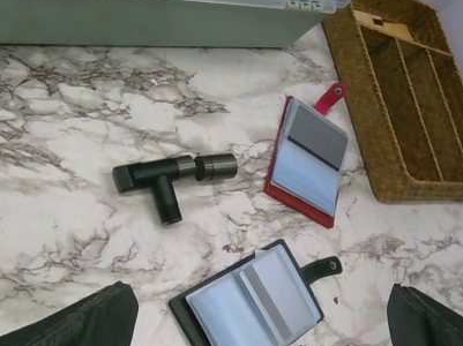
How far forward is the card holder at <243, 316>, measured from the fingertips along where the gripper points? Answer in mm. ~147mm
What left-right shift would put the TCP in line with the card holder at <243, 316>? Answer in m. Left: 0.030m
